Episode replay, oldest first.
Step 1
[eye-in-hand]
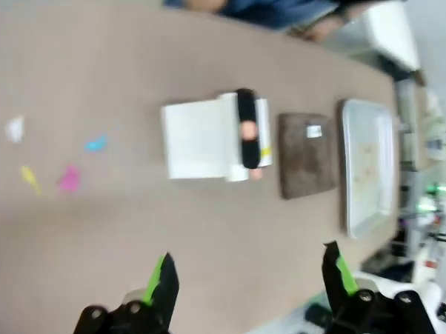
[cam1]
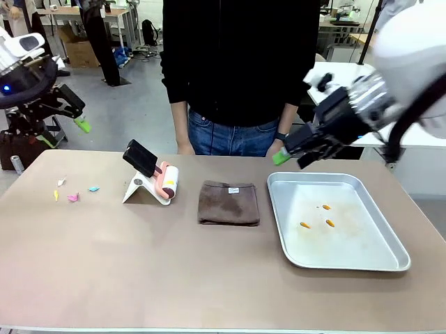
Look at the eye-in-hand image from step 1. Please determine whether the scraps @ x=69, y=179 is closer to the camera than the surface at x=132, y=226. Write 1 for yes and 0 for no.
1
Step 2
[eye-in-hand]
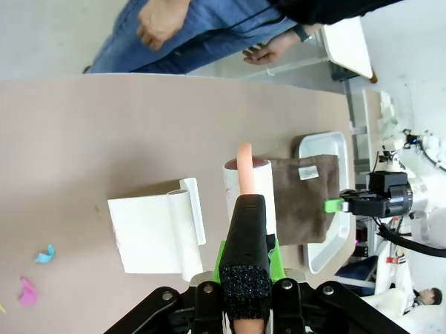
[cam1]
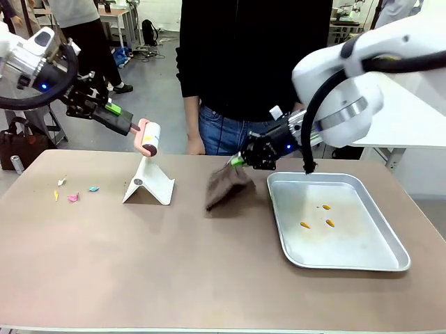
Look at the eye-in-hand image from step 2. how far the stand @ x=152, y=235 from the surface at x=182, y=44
My estimate is 16.6 inches.
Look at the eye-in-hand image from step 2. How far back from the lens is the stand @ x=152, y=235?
12.3 inches, roughly.
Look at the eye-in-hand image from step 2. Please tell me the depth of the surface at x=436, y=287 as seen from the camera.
Looks like 97.9 inches.
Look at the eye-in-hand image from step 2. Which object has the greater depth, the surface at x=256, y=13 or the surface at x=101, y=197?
It would be the surface at x=256, y=13.
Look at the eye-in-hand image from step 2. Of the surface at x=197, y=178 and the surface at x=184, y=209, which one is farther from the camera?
It's the surface at x=197, y=178.
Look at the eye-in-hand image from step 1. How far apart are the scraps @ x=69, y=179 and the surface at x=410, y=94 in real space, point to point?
approx 75.7 inches
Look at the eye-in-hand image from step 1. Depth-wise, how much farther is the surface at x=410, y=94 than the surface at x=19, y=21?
It's 47.8 inches farther away.
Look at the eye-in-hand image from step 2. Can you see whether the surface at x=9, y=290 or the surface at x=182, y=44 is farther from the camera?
It would be the surface at x=182, y=44.
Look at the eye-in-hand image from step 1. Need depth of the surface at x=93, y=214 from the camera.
It's 12.4 inches away.
